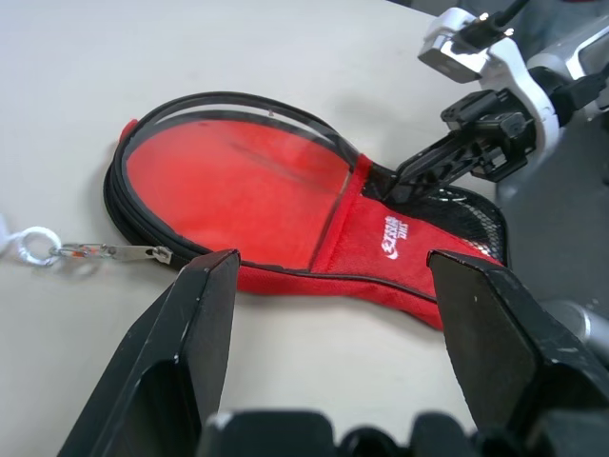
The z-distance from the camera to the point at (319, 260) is 21.8 cm.
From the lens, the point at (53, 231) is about 20.3 cm away.
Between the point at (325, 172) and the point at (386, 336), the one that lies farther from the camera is the point at (325, 172).
